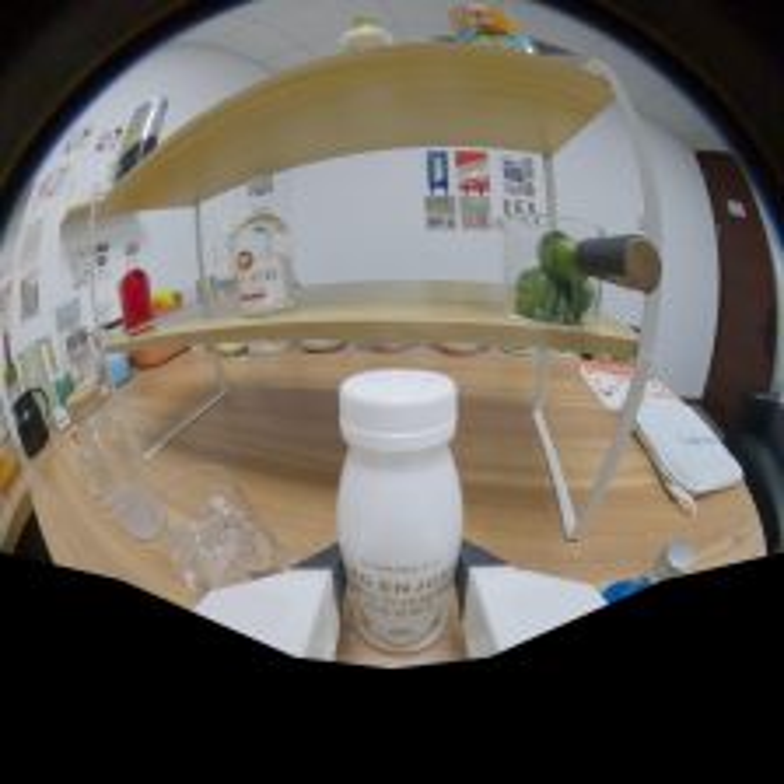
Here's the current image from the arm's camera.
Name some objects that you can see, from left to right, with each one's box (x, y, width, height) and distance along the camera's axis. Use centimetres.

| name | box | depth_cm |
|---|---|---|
| clear drinking glass | [161, 466, 126, 129] | 14.1 |
| clear glass bottle | [231, 175, 63, 143] | 15.9 |
| clear glass bowl | [497, 214, 109, 112] | 12.5 |
| green fruit jar | [514, 217, 88, 109] | 12.4 |
| black cylinder with wooden end | [574, 234, 88, 60] | 6.9 |

